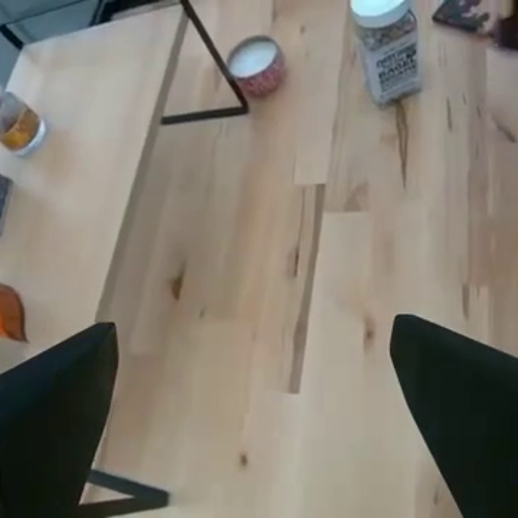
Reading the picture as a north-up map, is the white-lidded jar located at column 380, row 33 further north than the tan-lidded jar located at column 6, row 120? Yes.
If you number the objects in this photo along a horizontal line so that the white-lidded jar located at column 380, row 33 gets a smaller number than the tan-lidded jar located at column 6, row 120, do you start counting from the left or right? Right.
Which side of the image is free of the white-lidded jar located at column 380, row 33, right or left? Left.
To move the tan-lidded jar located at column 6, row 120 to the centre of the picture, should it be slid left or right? Right.
